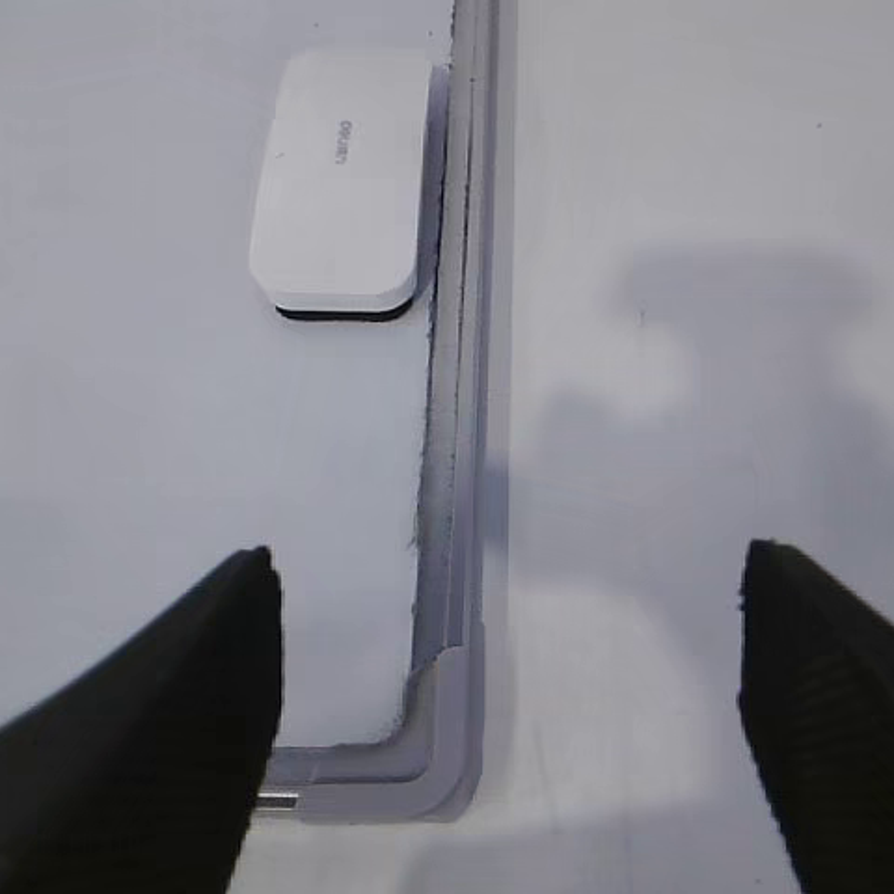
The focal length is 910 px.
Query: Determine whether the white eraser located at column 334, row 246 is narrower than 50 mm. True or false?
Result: False.
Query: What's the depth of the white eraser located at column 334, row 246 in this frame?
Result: 34.2 cm.
